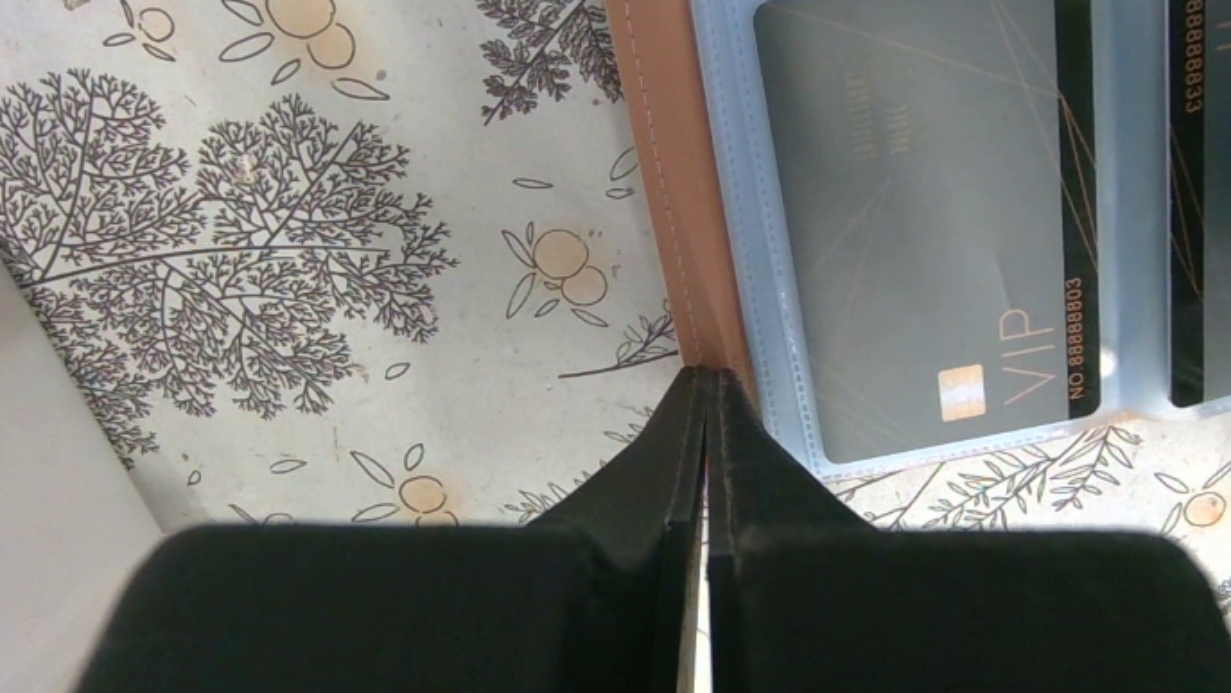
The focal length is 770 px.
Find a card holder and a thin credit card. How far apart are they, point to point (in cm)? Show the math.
Card holder: at (1000, 207), depth ~ 13.3 cm
Thin credit card: at (926, 67), depth ~ 12.5 cm
Difference in the image plane ~ 2.6 cm
Depth difference = 13.3 - 12.5 = 0.8 cm
Distance = sqrt(difference in the image plane**2 + depth difference**2) = sqrt(2.6**2 + 0.8**2) = 2.7 cm
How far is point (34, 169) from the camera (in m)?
0.136
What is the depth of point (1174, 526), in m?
0.171
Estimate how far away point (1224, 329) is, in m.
0.143
